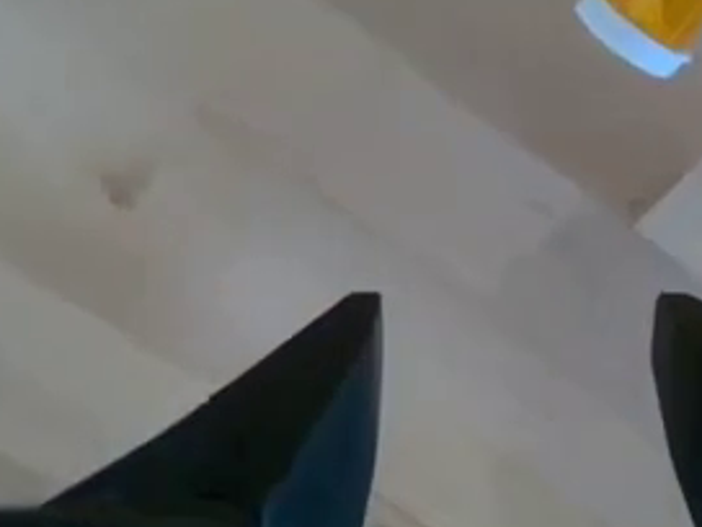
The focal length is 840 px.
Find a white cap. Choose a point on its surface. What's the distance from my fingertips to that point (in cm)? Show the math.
Where the fingertips would meet: at (530, 323), depth ≈ 10.9 cm
White cap: at (654, 58), depth ≈ 19.4 cm
Ahead = object depth - fingertip depth = 19.4 - 10.9 = 8.5 cm
Right of the fingertips ≈ 3.7 cm
Down from the fingertips ≈ -4.7 cm
Straight-line distance = √(ahead² + right² + down²) = √(8.5² + 3.7² + (-4.7)²) = 10.4 cm
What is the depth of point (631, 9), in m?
0.184
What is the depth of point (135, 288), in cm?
27.0
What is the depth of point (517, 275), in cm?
23.7
